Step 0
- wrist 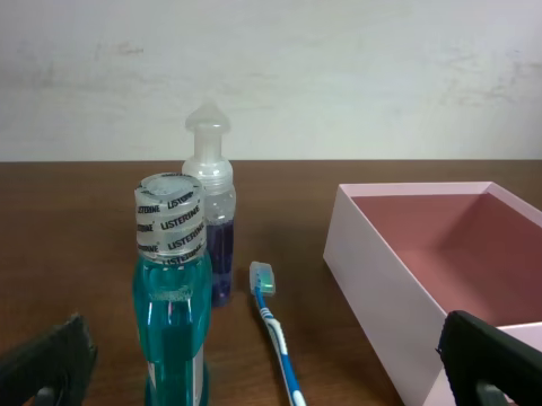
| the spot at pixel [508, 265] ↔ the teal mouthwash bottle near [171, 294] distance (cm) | 38.6 |
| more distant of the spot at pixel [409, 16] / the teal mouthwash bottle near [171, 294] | spot at pixel [409, 16] |
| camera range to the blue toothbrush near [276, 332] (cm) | 30.6 |
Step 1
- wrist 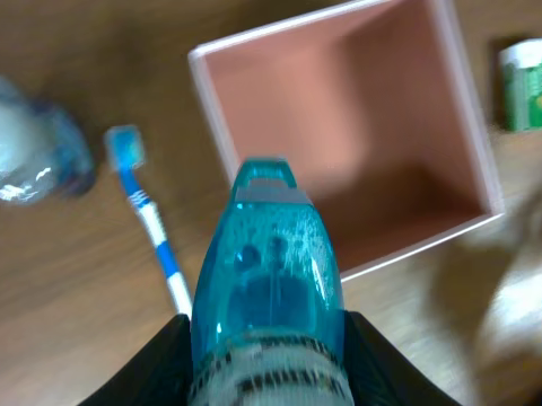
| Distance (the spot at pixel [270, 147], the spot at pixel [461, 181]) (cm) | 17.4 |
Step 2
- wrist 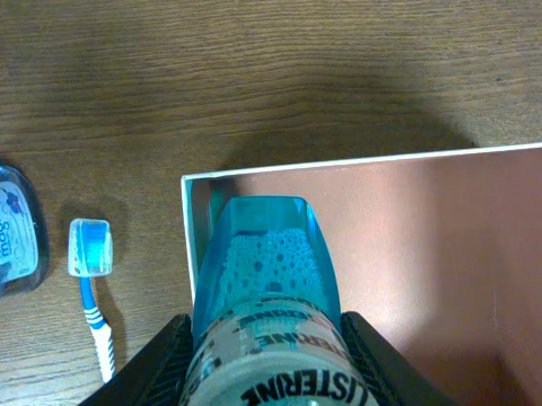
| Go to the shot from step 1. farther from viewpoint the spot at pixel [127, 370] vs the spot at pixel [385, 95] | spot at pixel [385, 95] |
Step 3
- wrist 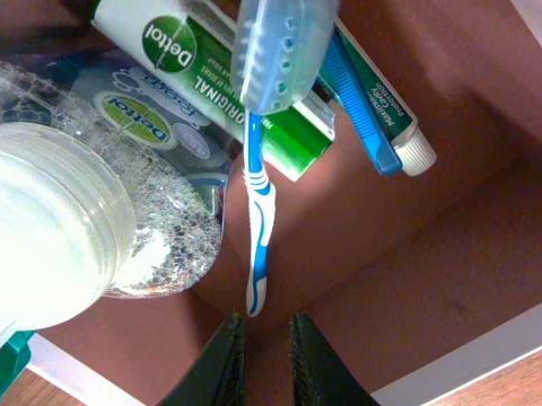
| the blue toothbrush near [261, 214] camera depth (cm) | 15.1 |
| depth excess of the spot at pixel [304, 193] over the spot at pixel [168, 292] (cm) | 9.0 |
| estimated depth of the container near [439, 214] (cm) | 19.4 |
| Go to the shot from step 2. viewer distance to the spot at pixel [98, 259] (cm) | 23.3 |
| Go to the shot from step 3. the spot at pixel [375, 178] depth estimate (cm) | 19.0 |
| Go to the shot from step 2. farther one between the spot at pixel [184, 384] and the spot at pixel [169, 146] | spot at pixel [169, 146] |
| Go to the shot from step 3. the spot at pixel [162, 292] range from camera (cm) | 10.6 |
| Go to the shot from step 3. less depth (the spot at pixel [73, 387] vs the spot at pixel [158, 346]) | spot at pixel [73, 387] |
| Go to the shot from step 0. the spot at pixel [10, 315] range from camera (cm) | 30.8 |
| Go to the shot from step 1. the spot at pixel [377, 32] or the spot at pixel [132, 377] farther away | spot at pixel [377, 32] |
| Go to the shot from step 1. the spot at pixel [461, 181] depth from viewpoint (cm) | 32.2 |
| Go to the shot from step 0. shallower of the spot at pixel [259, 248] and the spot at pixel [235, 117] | spot at pixel [259, 248] |
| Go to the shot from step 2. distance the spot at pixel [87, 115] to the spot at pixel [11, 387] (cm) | 19.3 |
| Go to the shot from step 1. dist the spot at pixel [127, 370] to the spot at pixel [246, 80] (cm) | 31.3 |
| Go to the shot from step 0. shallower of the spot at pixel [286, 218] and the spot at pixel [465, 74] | spot at pixel [286, 218] |
